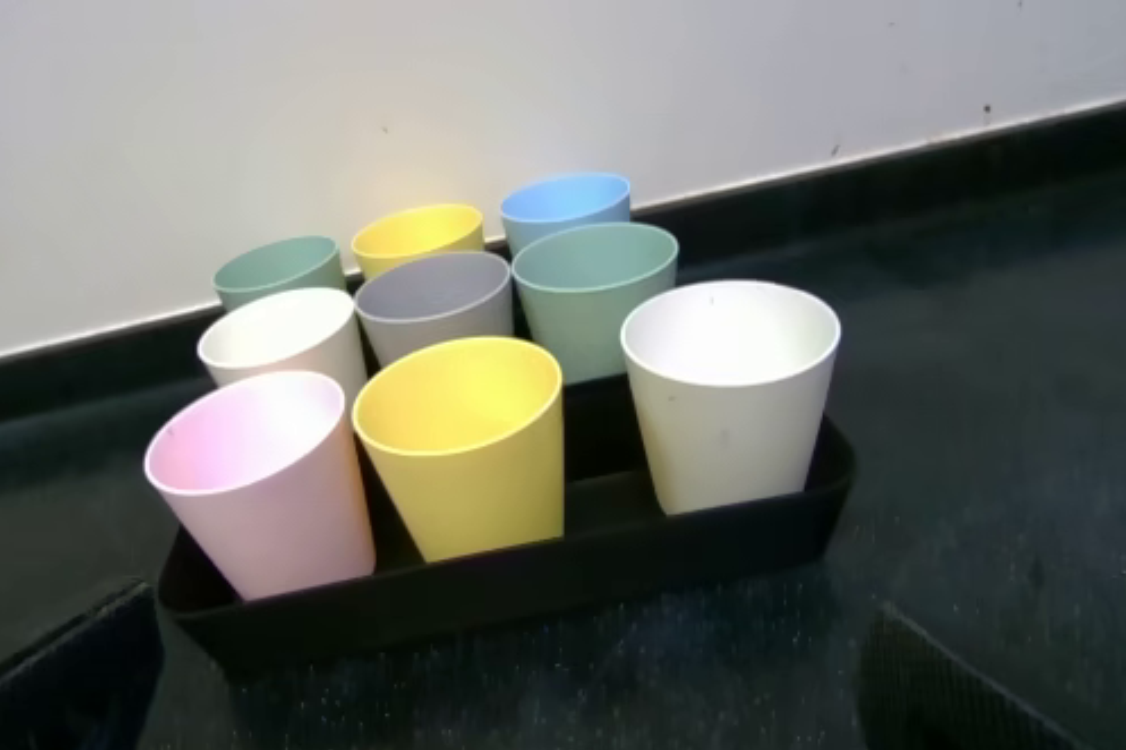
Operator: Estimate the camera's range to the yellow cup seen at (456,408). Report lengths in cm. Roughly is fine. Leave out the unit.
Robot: 30
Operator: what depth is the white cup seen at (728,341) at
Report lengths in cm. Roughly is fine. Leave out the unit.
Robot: 30
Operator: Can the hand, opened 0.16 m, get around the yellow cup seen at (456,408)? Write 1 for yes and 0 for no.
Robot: 1
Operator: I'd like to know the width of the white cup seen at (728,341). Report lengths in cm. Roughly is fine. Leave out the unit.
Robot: 7
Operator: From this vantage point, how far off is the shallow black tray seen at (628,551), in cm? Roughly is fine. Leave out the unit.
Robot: 27
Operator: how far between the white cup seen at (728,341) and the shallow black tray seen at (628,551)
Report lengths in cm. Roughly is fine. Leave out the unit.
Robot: 10
